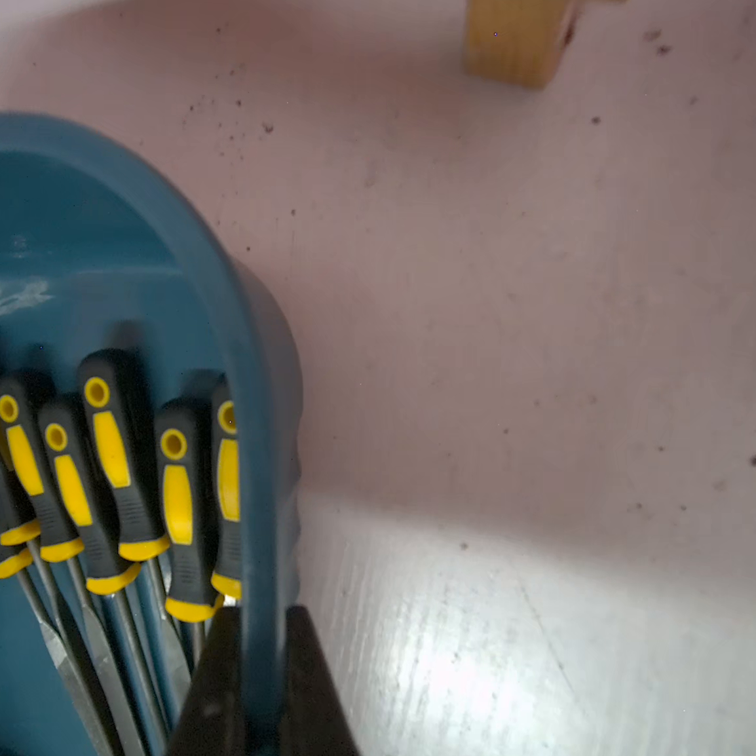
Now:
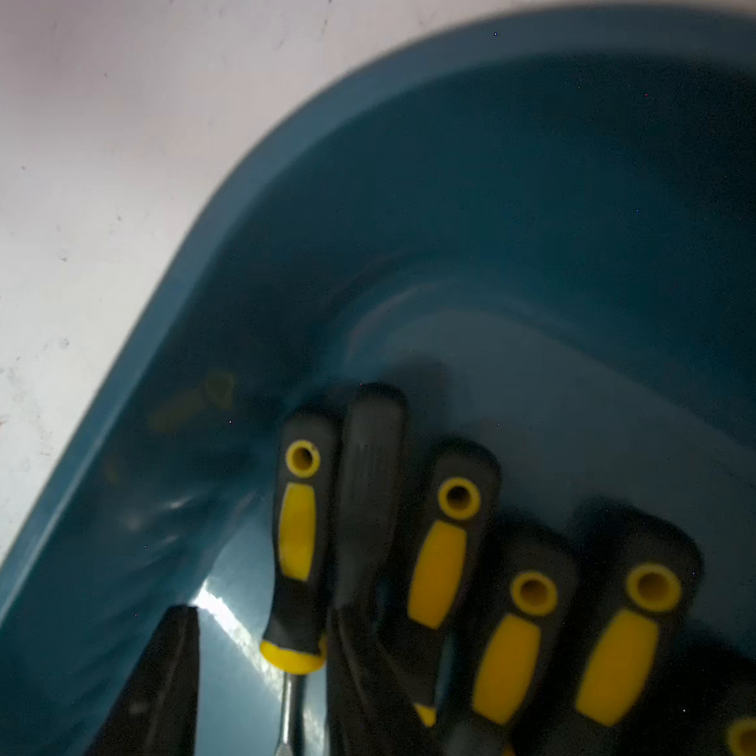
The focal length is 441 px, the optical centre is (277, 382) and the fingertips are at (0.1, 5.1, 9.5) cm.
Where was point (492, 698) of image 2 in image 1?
[78, 511]
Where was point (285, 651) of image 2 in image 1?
[4, 562]
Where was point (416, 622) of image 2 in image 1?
[34, 495]
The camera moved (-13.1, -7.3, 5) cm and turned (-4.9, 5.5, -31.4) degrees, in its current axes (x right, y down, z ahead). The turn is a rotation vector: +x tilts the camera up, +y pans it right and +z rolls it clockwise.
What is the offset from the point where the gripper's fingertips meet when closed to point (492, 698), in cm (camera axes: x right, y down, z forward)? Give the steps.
Match in image 1: (78, 511)
Lens distortion: small
With the camera's turn undone = (78, 511) rotated by (4.9, -5.5, 31.4) degrees = (-2, 340)
Shift in x = -2 - 492 = -494 px
Pixels from centre = -2 - 277 = -279 px
Depth = (focal length × move right - pixels from centre × move ahead) / shift = (441 × (-13.1) - (-279) × 5) / (-494) = (-5777.1 - (-1395)) / (-494) = -4382.1 / (-494) = 8.9 cm
Right of the camera ≈ 4.4 cm
Down from the camera ≈ 5.9 cm
Offset = (right, down, depth) - fingertips = (4.4, 5.9, 8.9) - (0.1, 5.1, 9.5) = (4.3, 0.8, -0.6) cm
Between the fingers? maybe
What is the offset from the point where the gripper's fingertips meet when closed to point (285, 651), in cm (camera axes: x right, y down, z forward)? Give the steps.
Match in image 1: (4, 562)
Lens distortion: small
With the camera's turn undone = (4, 562) rotated by (4.9, -5.5, 31.4) degrees = (-100, 345)
Shift in x = -100 - 285 = -385 px
Pixels from centre = -100 - 277 = -377 px
Depth = (focal length × move right - pixels from centre × move ahead) / shift = (441 × (-13.1) - (-377) × 5) / (-385) = (-5777.1 - (-1885)) / (-385) = -3892.1 / (-385) = 10.1 cm
Right of the camera ≈ 0.2 cm
Down from the camera ≈ 5.8 cm
Offset = (right, down, depth) - fingertips = (0.2, 5.8, 10.1) - (0.1, 5.1, 9.5) = (0.1, 0.7, 0.6) cm
Between the fingers? yes
